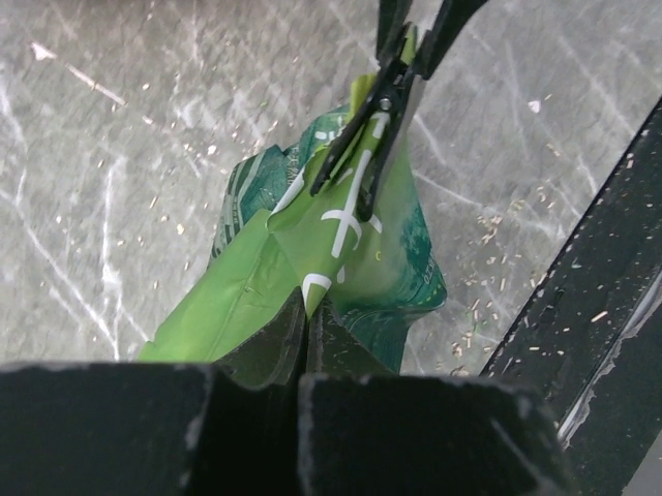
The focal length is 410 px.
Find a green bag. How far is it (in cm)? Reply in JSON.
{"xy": [283, 238], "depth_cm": 14.1}
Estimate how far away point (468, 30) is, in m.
0.306
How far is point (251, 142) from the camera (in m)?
0.305
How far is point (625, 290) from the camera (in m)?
0.284
